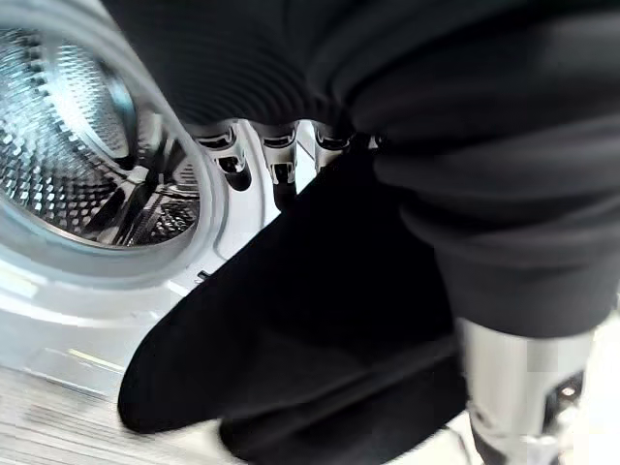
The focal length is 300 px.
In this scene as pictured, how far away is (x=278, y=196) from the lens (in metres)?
0.182

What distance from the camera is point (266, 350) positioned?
116 mm

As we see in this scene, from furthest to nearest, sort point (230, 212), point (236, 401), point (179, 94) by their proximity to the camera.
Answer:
point (230, 212) → point (236, 401) → point (179, 94)

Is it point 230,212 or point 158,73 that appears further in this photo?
point 230,212

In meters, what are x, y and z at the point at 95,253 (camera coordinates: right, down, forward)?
(-0.308, 0.005, 0.422)

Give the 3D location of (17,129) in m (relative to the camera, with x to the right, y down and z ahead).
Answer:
(-0.463, -0.188, 0.463)

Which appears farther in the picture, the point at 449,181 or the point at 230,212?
the point at 230,212

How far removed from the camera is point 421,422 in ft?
0.404

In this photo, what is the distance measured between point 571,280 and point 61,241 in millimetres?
535

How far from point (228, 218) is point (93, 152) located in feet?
0.911

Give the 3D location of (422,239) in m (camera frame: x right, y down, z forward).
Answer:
(0.026, -0.002, 0.073)

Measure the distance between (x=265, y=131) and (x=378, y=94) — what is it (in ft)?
0.211

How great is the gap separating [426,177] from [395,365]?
0.220 feet

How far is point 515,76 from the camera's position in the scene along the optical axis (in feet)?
0.156

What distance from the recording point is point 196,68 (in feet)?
0.239

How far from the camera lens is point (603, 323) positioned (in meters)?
0.073

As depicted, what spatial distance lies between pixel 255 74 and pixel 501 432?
0.366 feet

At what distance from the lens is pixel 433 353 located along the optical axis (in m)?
0.098

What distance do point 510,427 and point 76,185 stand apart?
0.554 m

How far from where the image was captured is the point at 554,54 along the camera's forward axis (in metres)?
0.045

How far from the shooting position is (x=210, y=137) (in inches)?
4.12

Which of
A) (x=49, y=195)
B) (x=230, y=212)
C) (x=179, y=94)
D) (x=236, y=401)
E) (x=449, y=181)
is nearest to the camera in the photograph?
(x=449, y=181)

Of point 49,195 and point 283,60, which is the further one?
point 49,195
